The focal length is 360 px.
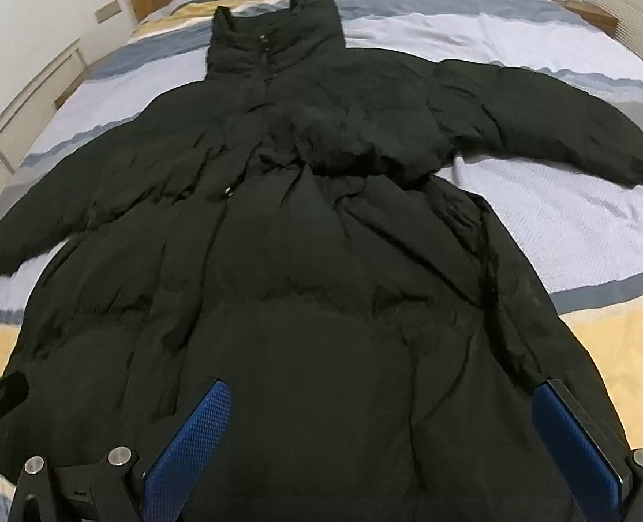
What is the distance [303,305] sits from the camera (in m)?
0.24

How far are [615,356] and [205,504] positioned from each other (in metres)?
0.33

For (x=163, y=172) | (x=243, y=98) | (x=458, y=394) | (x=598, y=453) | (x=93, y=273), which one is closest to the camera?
(x=598, y=453)

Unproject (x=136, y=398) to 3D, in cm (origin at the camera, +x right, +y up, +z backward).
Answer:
(-13.1, -9.1, -20.9)

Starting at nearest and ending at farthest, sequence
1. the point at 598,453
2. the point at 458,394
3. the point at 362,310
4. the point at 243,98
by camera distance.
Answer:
the point at 598,453, the point at 458,394, the point at 362,310, the point at 243,98

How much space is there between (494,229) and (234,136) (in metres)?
0.34

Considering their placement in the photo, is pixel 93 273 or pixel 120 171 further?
pixel 120 171

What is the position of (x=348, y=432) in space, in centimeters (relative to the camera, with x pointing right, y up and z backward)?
(1.3, -9.9, -19.0)

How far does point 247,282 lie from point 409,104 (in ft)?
0.91

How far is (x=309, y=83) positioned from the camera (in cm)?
48.1

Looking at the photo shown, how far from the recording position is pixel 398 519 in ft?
0.53

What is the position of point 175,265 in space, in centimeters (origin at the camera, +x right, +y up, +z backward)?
(-12.0, -0.3, -27.5)

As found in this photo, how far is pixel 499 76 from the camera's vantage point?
0.40 m

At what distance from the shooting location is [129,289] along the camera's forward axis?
0.28m

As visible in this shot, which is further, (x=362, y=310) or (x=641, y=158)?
(x=641, y=158)

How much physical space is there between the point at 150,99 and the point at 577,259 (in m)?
0.81

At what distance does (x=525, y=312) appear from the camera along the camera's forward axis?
0.21m

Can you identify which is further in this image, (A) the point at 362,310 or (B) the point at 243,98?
(B) the point at 243,98

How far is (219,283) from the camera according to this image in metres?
0.26

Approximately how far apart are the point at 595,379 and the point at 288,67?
0.58 m

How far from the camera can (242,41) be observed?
1.808ft

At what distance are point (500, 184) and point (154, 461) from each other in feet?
1.24

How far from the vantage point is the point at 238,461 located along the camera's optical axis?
0.18 meters
